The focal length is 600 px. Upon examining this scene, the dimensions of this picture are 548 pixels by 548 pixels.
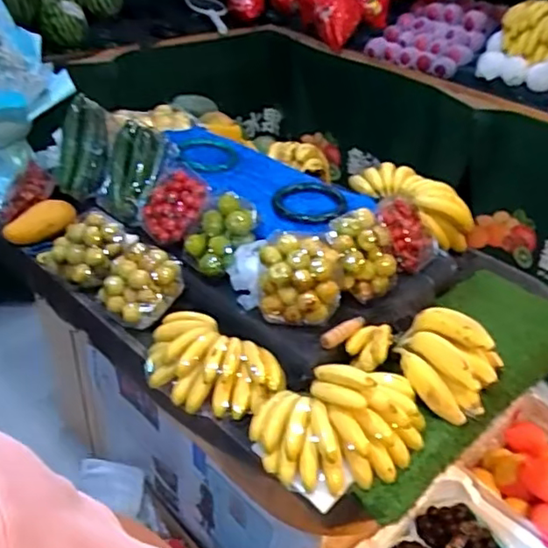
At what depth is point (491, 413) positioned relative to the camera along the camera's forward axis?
101.2cm

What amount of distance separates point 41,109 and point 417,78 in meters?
1.513

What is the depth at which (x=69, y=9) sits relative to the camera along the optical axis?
2628mm

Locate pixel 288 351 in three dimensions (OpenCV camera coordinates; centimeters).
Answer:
(2.4, 12.9, 100.1)

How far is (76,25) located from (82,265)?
1806 millimetres

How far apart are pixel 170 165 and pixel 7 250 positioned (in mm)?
437

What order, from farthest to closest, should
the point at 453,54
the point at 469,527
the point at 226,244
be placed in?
the point at 453,54, the point at 469,527, the point at 226,244

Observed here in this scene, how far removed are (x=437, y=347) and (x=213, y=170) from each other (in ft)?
2.194

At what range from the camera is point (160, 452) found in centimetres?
152.8

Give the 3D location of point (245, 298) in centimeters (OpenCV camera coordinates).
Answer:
(-5.1, 4.4, 109.2)

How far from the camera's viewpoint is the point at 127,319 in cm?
112.1

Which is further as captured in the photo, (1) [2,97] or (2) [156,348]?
(1) [2,97]

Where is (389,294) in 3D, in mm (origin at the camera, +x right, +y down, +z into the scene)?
(217, 39, 1130)

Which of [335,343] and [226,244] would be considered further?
[226,244]

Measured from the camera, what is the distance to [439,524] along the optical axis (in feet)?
4.151

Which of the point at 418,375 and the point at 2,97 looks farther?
the point at 2,97

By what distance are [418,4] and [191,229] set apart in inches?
78.37

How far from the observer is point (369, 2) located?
2.659 metres

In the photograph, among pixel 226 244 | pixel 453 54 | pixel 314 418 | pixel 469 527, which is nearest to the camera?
pixel 314 418

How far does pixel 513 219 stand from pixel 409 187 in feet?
3.867

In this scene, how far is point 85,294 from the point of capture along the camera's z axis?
47.73 inches

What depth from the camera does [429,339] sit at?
100.7 centimetres

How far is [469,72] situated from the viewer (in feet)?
7.634
